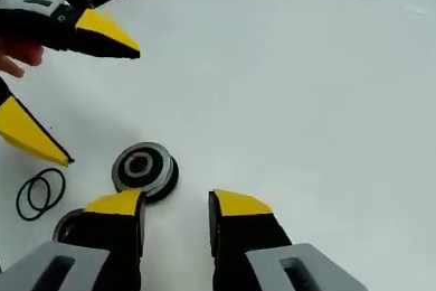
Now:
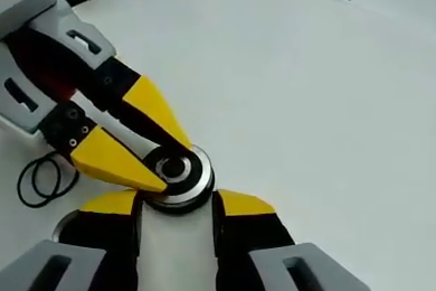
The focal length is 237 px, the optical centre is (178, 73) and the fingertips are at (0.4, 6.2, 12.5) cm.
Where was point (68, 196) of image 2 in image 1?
[59, 206]
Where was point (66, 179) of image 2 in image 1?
[55, 192]
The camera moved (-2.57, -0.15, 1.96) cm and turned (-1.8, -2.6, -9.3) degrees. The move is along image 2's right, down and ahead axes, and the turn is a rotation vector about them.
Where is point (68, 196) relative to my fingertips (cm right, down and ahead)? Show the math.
Same point in image 1: (59, 206)
Lens distortion: too large to triangulate
Estimated depth ≈ 13.3 cm
Right of the camera ≈ -7.5 cm
Down from the camera ≈ 8.3 cm
From the fingertips = (right, down, depth) − fingertips = (-7.5, 8.3, 13.3) − (0.4, 6.2, 12.5) = (-7.9, 2.1, 0.8) cm
Would the fingertips close on that exact spot? no
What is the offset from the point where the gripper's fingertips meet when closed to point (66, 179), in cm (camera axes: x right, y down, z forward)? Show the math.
Same point in image 1: (55, 192)
Lens distortion: too large to triangulate
Estimated depth ≈ 14.4 cm
Right of the camera ≈ -8.0 cm
Down from the camera ≈ 7.6 cm
From the fingertips = (right, down, depth) − fingertips = (-8.0, 7.6, 14.4) − (0.4, 6.2, 12.5) = (-8.4, 1.4, 1.9) cm
Would the fingertips close on that exact spot? no
